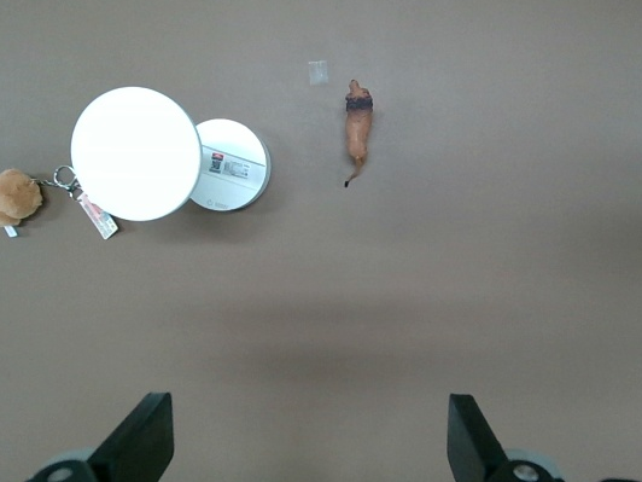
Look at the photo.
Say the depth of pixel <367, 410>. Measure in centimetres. 66.6 centimetres
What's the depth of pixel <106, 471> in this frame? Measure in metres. 0.116 metres
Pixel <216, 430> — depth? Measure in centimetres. 68.1 centimetres
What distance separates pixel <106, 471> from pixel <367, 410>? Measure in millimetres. 592 millimetres
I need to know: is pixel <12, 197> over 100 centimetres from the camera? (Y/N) N
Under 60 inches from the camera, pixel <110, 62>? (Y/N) Y
